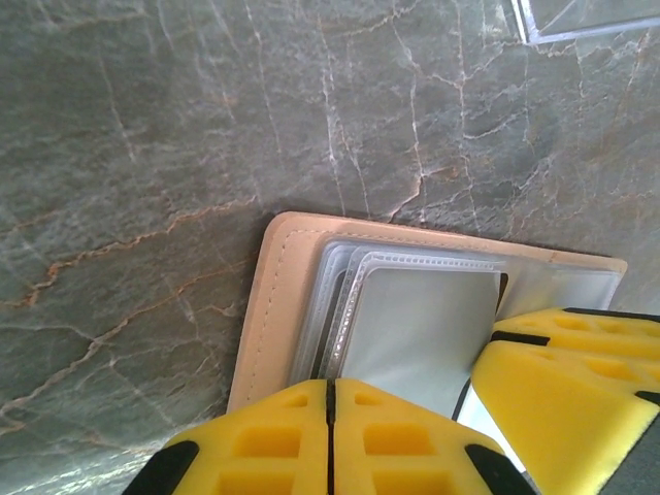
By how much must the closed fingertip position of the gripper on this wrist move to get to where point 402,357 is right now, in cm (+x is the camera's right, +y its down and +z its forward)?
(1.9, -0.6, 1.3)

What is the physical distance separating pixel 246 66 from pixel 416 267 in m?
0.059

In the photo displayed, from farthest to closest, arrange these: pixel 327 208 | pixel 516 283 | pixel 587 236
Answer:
1. pixel 587 236
2. pixel 516 283
3. pixel 327 208

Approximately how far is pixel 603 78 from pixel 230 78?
112mm

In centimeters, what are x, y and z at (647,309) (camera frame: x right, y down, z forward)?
(16.3, 3.1, 20.4)

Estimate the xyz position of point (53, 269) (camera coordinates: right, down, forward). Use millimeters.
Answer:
(-45, 3, 66)

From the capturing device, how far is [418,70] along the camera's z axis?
86 millimetres

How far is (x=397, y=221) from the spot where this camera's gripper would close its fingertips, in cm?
4.5

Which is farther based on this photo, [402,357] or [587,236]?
[587,236]

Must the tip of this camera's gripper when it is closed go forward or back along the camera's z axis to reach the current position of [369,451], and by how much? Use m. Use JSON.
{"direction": "back", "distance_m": 0.024}

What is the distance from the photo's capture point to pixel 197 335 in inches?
3.30

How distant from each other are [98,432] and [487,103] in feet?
0.373

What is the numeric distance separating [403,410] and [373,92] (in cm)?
6.2

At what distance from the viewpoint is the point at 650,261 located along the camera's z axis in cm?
18.3

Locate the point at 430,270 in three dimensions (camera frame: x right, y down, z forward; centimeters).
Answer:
(2.7, 0.6, 10.3)

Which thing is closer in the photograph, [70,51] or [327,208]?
[70,51]

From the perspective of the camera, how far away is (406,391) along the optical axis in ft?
0.366

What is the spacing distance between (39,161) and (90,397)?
45 mm

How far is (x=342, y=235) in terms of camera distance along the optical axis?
88mm

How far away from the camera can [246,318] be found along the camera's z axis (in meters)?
0.085

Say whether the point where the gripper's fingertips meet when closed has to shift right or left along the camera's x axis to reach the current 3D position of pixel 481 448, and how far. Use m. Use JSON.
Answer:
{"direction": "right", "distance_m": 0.023}

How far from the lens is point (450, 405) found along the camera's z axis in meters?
0.124

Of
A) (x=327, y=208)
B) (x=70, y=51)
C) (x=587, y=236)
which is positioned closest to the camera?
(x=70, y=51)

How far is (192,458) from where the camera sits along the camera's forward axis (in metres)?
0.059

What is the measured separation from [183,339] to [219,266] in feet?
0.056

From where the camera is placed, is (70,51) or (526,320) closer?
(70,51)

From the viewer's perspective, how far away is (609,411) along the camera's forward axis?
0.087 m
